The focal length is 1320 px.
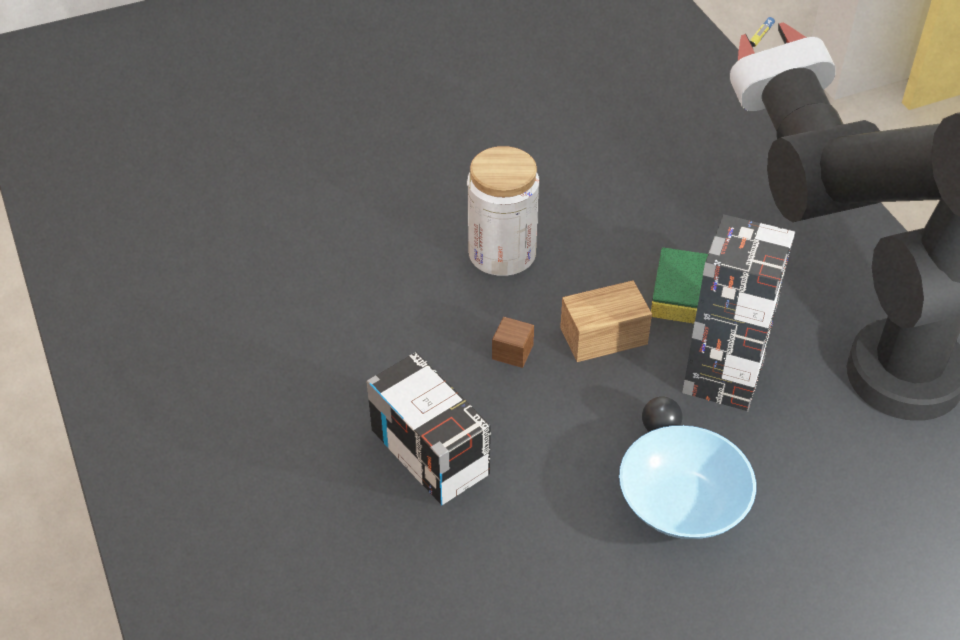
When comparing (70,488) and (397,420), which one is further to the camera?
(70,488)

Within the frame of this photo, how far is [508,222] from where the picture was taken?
1.502 meters

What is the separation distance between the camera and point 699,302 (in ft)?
4.407

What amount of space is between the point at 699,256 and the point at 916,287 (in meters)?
0.307

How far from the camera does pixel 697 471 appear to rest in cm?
137.5

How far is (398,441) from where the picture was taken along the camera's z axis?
1366 millimetres

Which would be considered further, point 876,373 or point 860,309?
point 860,309

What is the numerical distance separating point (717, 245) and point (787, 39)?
40.3cm

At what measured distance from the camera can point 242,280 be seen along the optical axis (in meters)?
1.569

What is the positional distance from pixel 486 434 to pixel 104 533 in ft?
1.303

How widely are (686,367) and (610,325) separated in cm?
10.2

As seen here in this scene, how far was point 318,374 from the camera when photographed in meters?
1.471

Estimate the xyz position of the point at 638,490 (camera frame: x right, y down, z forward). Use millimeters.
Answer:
(162, 174, 1351)

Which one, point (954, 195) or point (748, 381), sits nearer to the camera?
point (954, 195)

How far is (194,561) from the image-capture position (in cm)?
131.0

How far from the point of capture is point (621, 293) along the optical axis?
1.483 m

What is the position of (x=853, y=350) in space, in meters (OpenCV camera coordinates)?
(0.409, 0.033, 1.450)
